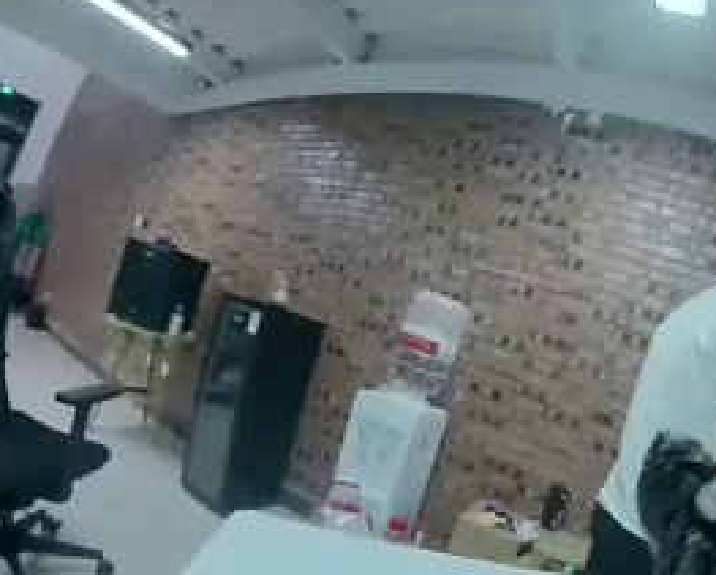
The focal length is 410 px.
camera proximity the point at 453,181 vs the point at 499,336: The point at 499,336.
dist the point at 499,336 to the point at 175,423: 218 cm.
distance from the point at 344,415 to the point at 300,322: 49 cm.
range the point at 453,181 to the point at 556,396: 115 cm.
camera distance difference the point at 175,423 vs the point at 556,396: 128 cm.
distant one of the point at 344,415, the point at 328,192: The point at 328,192.
